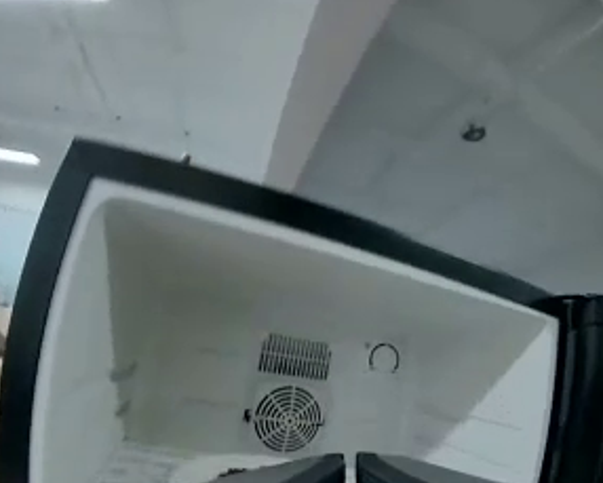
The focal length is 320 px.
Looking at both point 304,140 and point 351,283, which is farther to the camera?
point 304,140

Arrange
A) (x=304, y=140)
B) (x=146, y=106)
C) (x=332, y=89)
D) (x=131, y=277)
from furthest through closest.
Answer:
(x=146, y=106) → (x=304, y=140) → (x=332, y=89) → (x=131, y=277)

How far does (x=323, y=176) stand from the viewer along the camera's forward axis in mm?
4038

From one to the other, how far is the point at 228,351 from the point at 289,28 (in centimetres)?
285.5

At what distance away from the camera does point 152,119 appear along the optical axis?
397.7 centimetres

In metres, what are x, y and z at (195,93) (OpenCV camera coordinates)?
(-1.180, -1.639, 3.451)

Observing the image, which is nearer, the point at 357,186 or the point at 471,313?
the point at 471,313

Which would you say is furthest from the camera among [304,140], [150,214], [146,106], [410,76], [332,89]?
[146,106]

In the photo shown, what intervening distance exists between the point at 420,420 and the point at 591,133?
337.6 centimetres

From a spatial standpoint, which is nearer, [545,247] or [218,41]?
[218,41]

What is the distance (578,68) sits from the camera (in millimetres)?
1821

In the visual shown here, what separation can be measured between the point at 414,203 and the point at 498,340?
4.062m

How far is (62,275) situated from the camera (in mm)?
144

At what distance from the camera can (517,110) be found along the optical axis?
7.893ft

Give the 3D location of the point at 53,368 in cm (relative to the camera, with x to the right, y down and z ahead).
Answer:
(-12.3, 5.5, 13.0)

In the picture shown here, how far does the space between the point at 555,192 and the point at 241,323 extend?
13.362ft

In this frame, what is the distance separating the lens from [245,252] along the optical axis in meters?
0.210

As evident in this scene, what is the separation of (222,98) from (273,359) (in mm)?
3625

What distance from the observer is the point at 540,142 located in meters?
2.580

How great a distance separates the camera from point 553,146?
2.552 meters

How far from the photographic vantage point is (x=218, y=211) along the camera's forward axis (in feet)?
0.573

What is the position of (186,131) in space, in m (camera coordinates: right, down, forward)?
(-1.496, -1.445, 4.131)

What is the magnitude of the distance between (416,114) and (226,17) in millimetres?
1843
